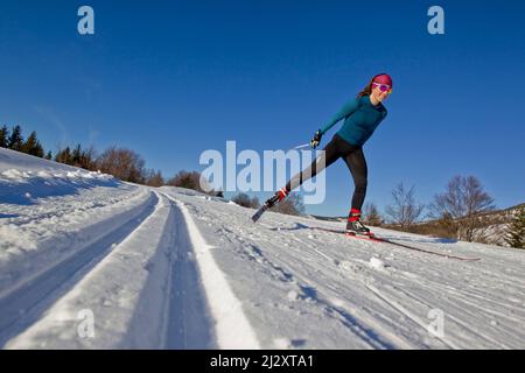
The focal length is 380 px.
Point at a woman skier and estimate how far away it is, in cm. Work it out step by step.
Position in the image: (347, 147)
Endpoints: (256, 219), (384, 74)
Size in pixels = sqrt((384 - 256)**2 + (219 - 74)**2) = 193 px
Actual size ~ 178.1 cm
Depth = focal length * actual size / size in pixels = 380 * 178.1 / 193 = 350.7 cm
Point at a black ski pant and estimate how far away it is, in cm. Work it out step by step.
Position in the image: (333, 156)
Endpoints: (292, 177), (368, 170)
Size in pixels = sqrt((368 - 292)**2 + (177 - 170)**2) = 76 px
Actual size ~ 70.2 cm
Depth = focal length * actual size / size in pixels = 380 * 70.2 / 76 = 351.0 cm
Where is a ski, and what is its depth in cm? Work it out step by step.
Position in the image: (392, 243)
Endpoints: (308, 226), (480, 259)
Size in pixels = sqrt((480 - 308)**2 + (259 - 226)**2) = 175 px
Actual size ~ 162.2 cm
Depth = focal length * actual size / size in pixels = 380 * 162.2 / 175 = 352.2 cm
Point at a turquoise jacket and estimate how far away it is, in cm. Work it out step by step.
Position in the image: (357, 120)
Endpoints: (321, 133), (384, 106)
Size in pixels = sqrt((384 - 321)**2 + (133 - 106)**2) = 69 px
Actual size ~ 62.6 cm
Depth = focal length * actual size / size in pixels = 380 * 62.6 / 69 = 344.8 cm
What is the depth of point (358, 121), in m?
3.420
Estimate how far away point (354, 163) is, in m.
3.450
